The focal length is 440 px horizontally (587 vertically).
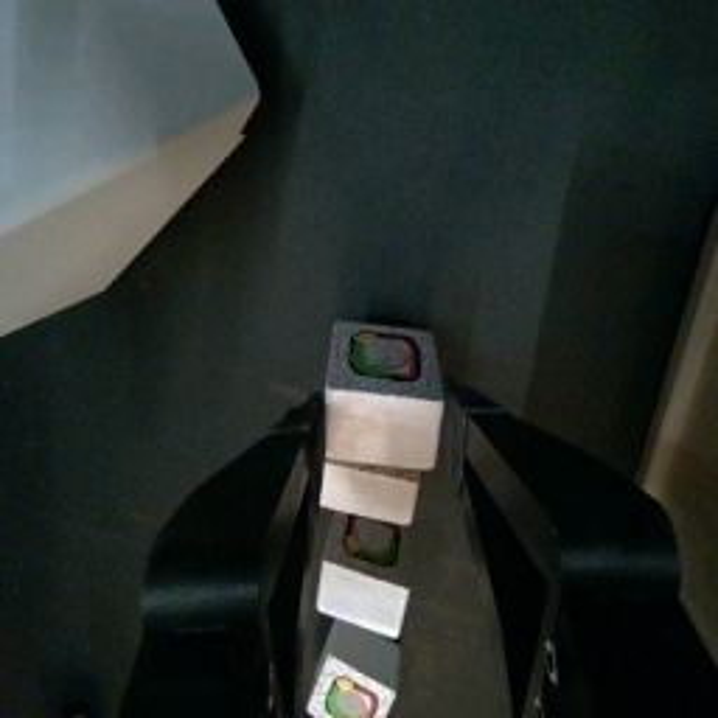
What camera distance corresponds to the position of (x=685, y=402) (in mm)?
171

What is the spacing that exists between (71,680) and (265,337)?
251mm

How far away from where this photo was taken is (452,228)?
0.187 meters

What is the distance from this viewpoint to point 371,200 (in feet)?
0.625

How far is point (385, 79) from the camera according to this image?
0.179m

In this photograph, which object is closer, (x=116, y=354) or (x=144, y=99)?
(x=144, y=99)

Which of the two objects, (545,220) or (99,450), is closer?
(545,220)

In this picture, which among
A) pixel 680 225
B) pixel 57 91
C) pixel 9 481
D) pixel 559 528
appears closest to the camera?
pixel 559 528

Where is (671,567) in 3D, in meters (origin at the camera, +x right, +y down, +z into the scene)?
(0.051, 0.026, 0.071)

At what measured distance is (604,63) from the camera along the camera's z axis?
0.533 feet

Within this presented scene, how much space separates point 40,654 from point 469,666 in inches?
11.45

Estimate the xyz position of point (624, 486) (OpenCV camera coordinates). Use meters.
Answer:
(0.048, 0.018, 0.080)

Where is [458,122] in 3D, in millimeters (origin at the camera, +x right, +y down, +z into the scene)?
(39, -71, 177)

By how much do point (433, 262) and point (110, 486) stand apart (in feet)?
0.683

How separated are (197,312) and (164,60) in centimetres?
9.9

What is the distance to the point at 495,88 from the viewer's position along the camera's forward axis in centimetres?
17.2

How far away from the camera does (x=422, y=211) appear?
0.188 meters

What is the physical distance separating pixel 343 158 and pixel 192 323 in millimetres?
98

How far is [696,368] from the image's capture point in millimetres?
167

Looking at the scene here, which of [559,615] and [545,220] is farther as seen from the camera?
[545,220]

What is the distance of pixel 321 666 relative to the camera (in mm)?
237

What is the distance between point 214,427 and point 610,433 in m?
0.191

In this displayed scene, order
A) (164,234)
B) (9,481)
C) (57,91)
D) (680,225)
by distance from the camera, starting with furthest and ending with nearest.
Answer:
(9,481) > (164,234) > (680,225) > (57,91)
